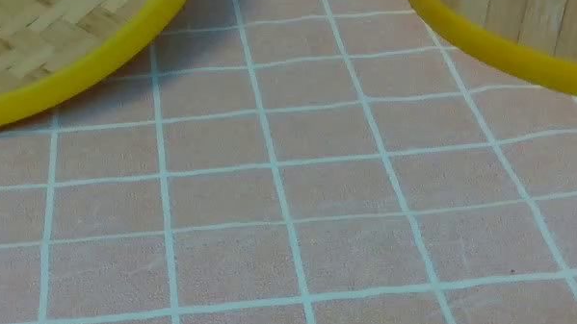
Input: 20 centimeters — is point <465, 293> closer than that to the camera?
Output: nope
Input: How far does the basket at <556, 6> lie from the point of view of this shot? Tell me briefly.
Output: It's roughly 39.8 centimeters from the lens.
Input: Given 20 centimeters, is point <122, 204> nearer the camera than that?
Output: nope
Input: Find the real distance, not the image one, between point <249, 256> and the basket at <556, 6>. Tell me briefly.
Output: It comes to 18.1 centimeters.
